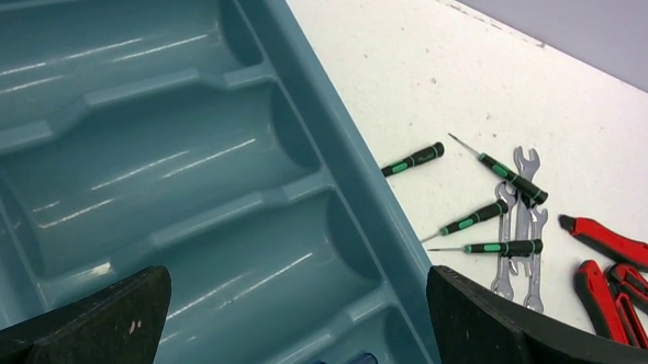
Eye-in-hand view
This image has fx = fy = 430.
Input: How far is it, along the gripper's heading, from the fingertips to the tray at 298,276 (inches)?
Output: 5.5 inches
